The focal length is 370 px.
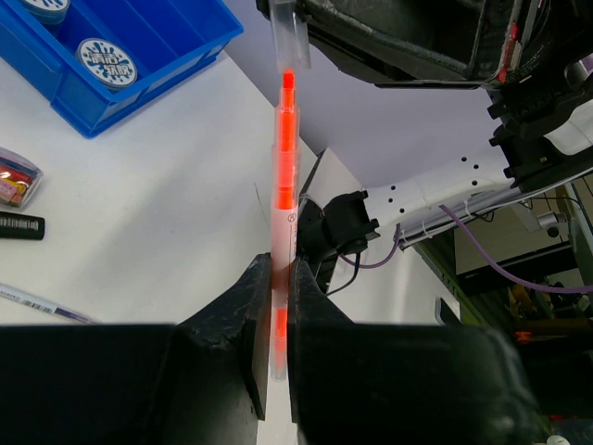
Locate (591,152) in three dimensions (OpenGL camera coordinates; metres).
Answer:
(0.335, 0.083, -0.408)

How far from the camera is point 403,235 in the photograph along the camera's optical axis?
905mm

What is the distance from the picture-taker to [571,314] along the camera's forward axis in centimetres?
393.8

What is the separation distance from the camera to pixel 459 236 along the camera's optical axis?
3.86m

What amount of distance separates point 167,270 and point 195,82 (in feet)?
1.13

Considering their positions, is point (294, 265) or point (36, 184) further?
point (36, 184)

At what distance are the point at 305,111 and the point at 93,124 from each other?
1.538ft

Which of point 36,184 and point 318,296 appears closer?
point 318,296

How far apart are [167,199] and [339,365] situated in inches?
19.13

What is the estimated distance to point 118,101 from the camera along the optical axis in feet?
1.27

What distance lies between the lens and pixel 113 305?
1.256 feet

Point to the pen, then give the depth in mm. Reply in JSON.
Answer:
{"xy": [283, 185], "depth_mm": 124}

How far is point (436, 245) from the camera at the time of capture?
3.50 m

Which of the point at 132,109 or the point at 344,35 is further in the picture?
the point at 132,109

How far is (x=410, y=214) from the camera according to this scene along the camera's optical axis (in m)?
0.52

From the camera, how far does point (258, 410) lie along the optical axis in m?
0.08

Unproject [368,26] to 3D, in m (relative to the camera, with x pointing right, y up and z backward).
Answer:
(0.021, 0.059, -0.107)

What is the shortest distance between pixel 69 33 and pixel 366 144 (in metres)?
0.57
